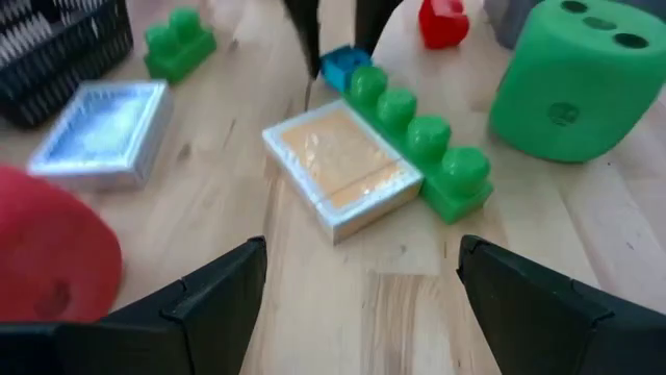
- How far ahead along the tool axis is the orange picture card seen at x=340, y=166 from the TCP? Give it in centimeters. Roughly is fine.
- 10 centimeters.
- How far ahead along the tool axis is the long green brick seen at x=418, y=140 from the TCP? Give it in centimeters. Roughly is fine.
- 10 centimeters.
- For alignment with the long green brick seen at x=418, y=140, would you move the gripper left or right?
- Right.
